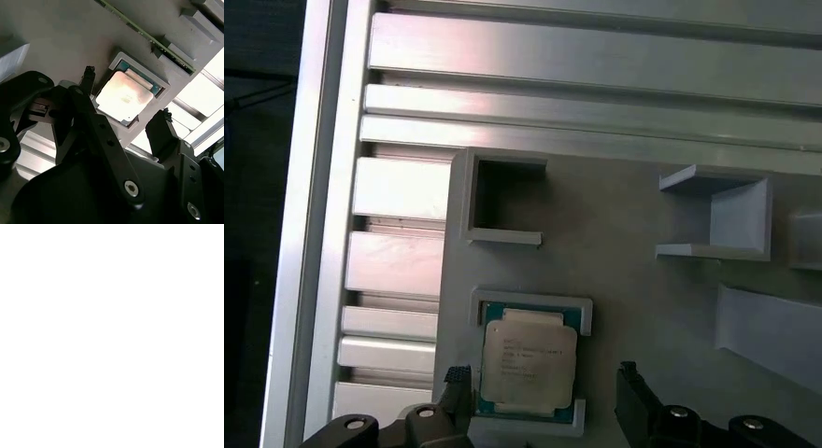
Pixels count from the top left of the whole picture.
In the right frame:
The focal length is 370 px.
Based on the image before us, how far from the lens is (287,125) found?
106.6 cm

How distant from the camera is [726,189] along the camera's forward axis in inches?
6.75

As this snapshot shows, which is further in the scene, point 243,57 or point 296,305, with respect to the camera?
point 243,57

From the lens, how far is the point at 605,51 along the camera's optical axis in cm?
20.0

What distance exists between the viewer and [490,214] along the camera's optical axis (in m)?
0.187

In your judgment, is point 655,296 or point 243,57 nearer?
point 655,296

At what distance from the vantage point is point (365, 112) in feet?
0.663

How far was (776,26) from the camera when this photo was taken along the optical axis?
200mm

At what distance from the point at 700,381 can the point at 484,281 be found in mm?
121

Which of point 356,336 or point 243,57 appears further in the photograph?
point 243,57

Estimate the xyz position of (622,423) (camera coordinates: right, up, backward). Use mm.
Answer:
(35, -68, -129)

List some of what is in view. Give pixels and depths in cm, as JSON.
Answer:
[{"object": "cpu", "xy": [528, 362], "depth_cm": 17.2}]

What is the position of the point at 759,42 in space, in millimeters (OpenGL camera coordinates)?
(132, 102, -202)

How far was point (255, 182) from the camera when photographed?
1.059 metres

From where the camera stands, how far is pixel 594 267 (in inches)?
7.43

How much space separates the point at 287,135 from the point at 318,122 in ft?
3.472

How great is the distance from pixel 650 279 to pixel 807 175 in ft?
0.327

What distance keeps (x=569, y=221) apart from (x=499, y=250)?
0.038m
